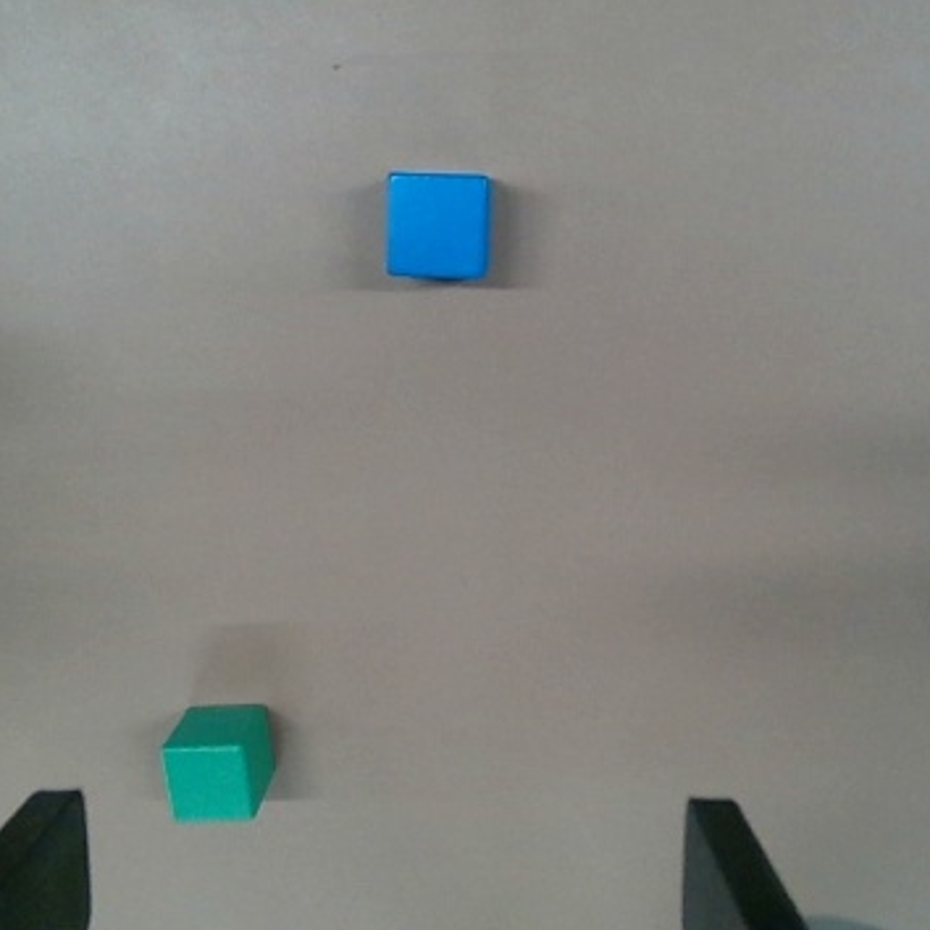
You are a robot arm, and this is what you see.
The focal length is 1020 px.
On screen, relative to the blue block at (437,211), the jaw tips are lower.
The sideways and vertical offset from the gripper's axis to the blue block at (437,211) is 0.1cm to the right and 13.8cm up.
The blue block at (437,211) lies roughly 37.7cm from the fingertips.
